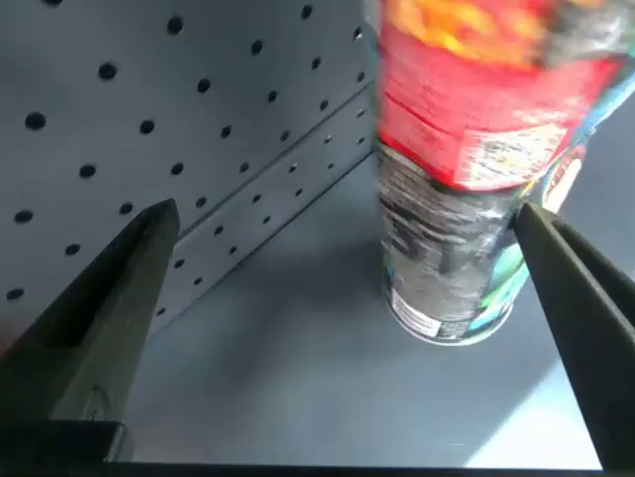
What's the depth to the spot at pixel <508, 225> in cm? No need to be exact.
13 centimeters

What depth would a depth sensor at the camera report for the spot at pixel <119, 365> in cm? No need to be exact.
9 centimeters

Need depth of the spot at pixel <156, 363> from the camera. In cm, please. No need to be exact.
22 centimeters

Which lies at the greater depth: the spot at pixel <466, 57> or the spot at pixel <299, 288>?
The spot at pixel <299, 288>

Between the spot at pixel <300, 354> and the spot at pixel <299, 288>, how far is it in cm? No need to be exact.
4 centimeters

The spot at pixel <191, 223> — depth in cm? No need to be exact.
20 centimeters

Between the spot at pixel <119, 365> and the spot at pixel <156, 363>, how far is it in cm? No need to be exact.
15 centimeters

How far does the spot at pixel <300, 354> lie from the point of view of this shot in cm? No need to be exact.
22 centimeters

